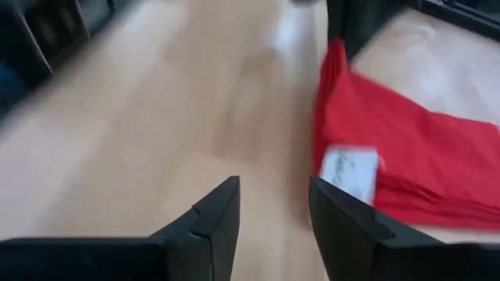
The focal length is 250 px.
Query: How far is the napkin at column 406, row 156 from the end of the gripper fingers?
A) 150 millimetres
B) 88 millimetres
Result: A) 150 millimetres
